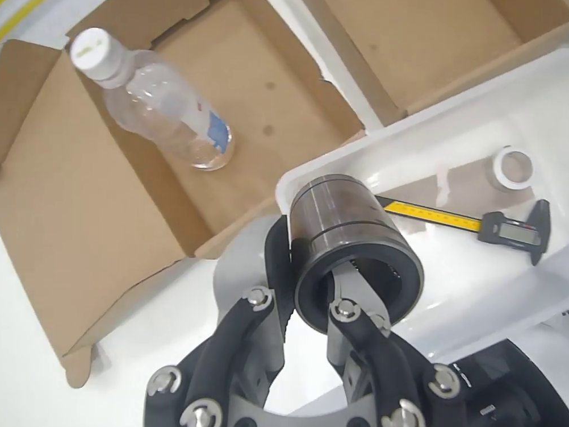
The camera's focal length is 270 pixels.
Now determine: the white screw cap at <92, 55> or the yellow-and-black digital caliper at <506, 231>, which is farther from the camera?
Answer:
yellow-and-black digital caliper
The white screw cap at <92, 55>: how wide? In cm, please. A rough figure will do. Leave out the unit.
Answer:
3
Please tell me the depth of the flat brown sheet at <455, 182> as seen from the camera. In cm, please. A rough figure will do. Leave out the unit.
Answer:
31
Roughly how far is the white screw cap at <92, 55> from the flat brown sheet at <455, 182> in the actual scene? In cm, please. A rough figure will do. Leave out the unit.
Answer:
35
